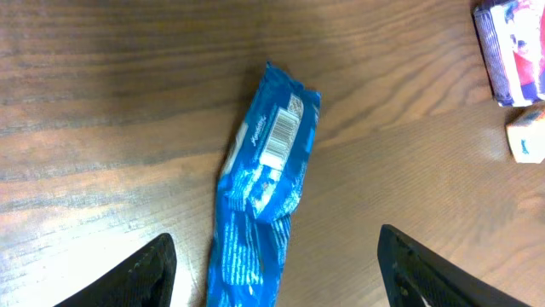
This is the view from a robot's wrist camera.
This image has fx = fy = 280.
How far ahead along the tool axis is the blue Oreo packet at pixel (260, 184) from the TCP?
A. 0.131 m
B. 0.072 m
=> B
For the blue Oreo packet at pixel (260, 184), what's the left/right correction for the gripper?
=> left: 0.006 m
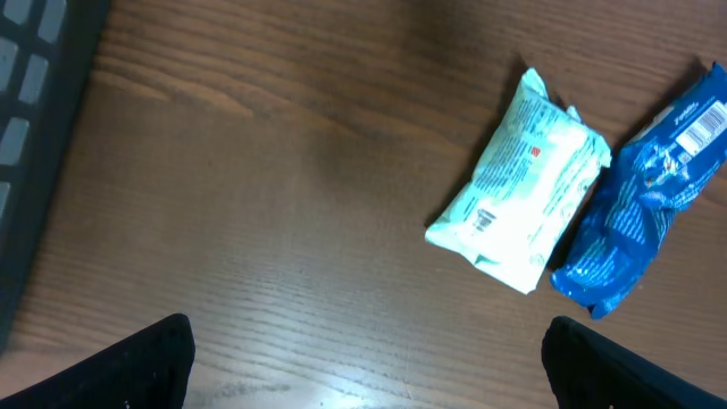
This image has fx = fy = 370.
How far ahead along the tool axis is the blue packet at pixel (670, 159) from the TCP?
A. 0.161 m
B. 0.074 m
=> A
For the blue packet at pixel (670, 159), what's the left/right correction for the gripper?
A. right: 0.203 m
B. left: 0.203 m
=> A
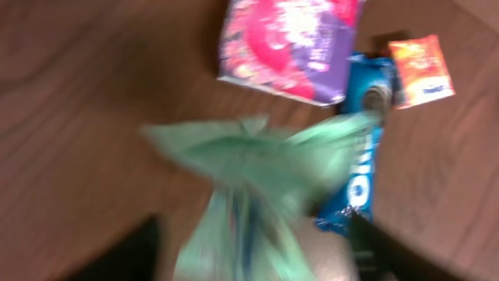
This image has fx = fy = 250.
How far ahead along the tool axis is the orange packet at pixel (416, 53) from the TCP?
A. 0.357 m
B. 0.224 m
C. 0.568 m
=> B
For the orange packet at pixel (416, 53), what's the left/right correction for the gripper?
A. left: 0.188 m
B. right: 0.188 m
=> B
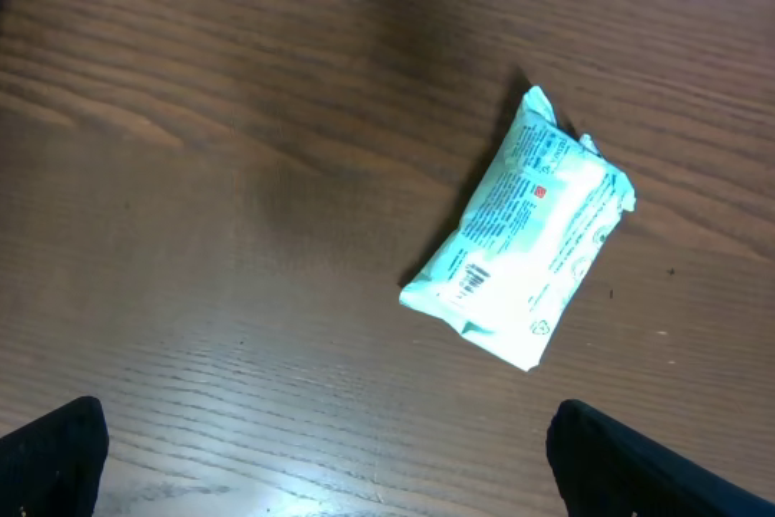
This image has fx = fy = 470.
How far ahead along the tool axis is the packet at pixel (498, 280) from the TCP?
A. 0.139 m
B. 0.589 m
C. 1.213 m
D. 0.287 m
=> A
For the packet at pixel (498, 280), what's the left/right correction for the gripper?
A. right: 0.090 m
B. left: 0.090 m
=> A
